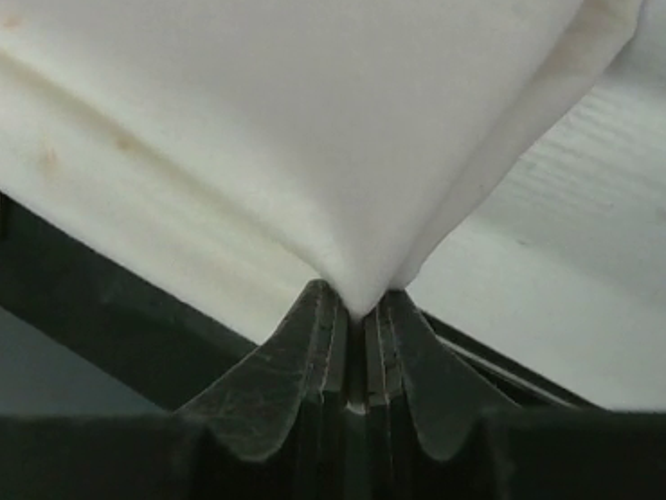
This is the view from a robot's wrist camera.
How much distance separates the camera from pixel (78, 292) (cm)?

Around 46.6 centimetres.

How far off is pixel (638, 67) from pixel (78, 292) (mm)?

It comes to 362 millimetres.

